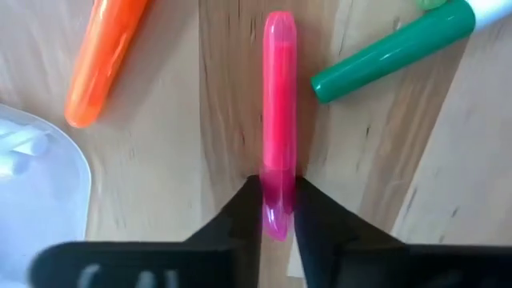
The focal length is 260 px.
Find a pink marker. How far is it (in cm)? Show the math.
Location: (279, 104)
Edges: (262, 125), (296, 126)
Size in the image = sqrt((296 - 262)^2 + (126 - 125)^2) = 34 px
Real size: about 1.1 cm
Distance from the camera = focal length * real size / size in the image = 260 * 1.1 / 34 = 8.4 cm
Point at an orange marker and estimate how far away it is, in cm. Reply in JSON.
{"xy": [102, 59], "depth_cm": 8.4}
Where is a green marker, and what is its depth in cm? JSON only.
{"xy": [393, 49], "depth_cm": 7.5}
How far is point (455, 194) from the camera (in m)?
0.10
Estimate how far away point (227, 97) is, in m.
0.09
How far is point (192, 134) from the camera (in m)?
0.10
